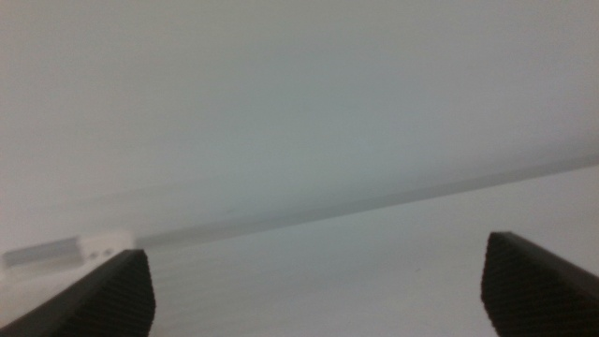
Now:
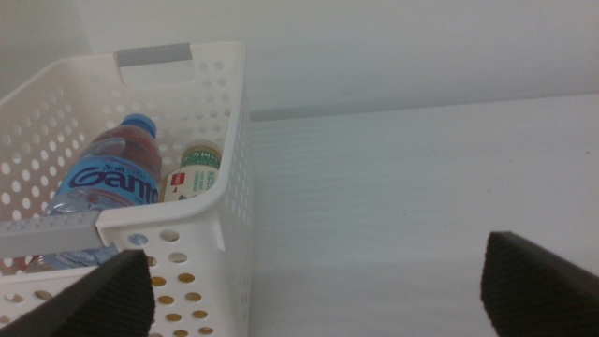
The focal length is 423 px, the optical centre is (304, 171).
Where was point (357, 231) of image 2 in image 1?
out of view
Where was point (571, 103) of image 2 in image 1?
[405, 205]
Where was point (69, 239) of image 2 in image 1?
out of view
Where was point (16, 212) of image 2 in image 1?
out of view
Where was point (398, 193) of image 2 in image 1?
[277, 324]
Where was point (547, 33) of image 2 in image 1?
[383, 154]
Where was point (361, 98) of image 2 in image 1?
[241, 211]
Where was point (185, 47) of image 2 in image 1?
[72, 244]
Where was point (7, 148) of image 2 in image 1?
out of view
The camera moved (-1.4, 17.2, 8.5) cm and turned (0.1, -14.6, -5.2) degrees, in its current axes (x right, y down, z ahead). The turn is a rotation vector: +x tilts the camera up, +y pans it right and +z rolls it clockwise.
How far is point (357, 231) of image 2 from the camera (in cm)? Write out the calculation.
Same point in image 1: out of view, so can't triangulate
Estimated depth ≈ 40.0 cm
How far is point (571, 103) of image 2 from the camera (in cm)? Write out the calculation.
Same point in image 1: (405, 205)
Lens distortion: small
Corrected for the turn = (405, 205) rotated by (-0.1, 14.6, 5.2) degrees = (525, 224)
Parallax in y = 224 − 103 = 121 px
Pixels from centre = 224 − 171 = 53 px
Depth = (focal length × move down − pixels from centre × move ahead) ÷ parallax = (423 × 17.2 − 53 × 8.5) ÷ 121 = (7275.6 − 450.5) ÷ 121 = 6825.1 ÷ 121 = 56.4 cm
